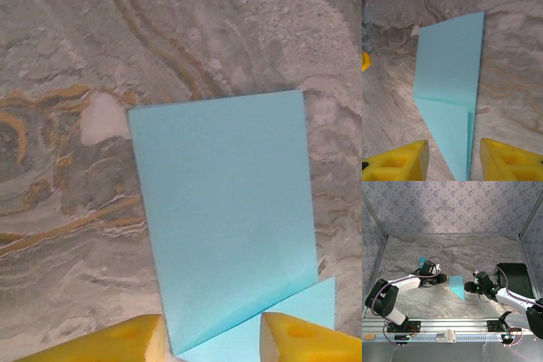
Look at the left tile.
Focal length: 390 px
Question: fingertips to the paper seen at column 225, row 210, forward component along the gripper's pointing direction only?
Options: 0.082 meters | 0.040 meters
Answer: 0.082 meters

